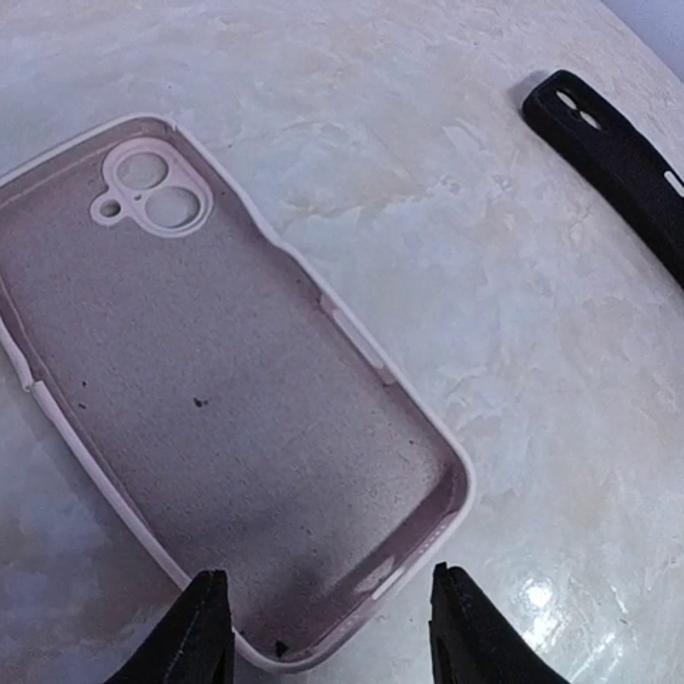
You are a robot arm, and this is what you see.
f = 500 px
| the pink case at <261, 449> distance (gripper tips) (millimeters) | 41 |
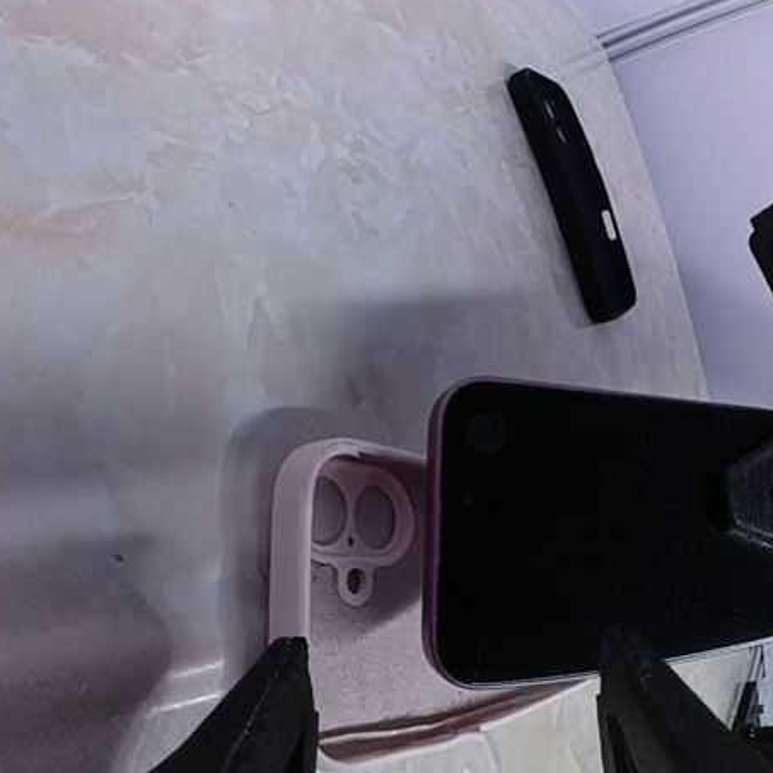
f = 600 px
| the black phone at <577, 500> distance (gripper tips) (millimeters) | 55 |
